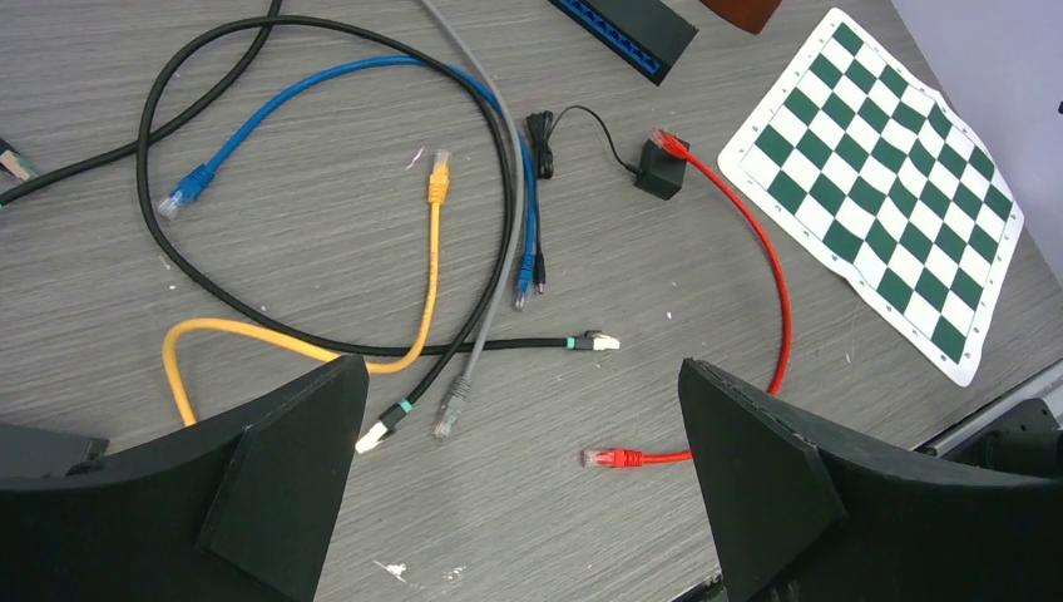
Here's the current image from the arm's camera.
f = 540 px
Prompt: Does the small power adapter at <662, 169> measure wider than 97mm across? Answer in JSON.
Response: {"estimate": false}

